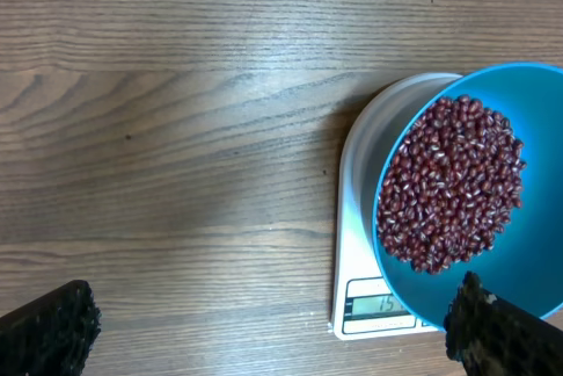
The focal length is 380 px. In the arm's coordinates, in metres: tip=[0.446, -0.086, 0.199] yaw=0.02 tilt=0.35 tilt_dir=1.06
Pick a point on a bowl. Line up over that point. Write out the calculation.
Bowl: pixel (546, 259)
Spot straight below the gripper: (231, 172)
Error right in the image ~ 0.215 m
Error up in the image ~ -0.054 m
Image right, in the arm's axes = (cos(yaw), sin(yaw)) = (cos(0.02), sin(0.02)) = (1.000, 0.020)
Image up, in the arm's axes = (-sin(yaw), cos(yaw)) = (-0.020, 1.000)
Move = error right * image right + error up * image up = 0.215 * (1.000, 0.020) + (-0.054) * (-0.020, 1.000) = (0.216, -0.050) m
New position = tip + move = (0.446, -0.086) + (0.216, -0.050) = (0.662, -0.136) m
Distance to move = sqrt(0.216**2 + (-0.050)**2) = 0.222 m
Lined up already (within 0.02 m)? 0.222 >= 0.02, so no
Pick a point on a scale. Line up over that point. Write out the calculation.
Scale: pixel (370, 315)
Spot straight below the gripper: (231, 172)
Error right in the image ~ 0.115 m
Error up in the image ~ -0.123 m
Image right, in the arm's axes = (cos(yaw), sin(yaw)) = (cos(0.02), sin(0.02)) = (1.000, 0.020)
Image up, in the arm's axes = (-sin(yaw), cos(yaw)) = (-0.020, 1.000)
Move = error right * image right + error up * image up = 0.115 * (1.000, 0.020) + (-0.123) * (-0.020, 1.000) = (0.117, -0.121) m
New position = tip + move = (0.446, -0.086) + (0.117, -0.121) = (0.563, -0.207) m
Distance to move = sqrt(0.117**2 + (-0.121)**2) = 0.168 m
Lined up already (within 0.02 m)? 0.168 >= 0.02, so no
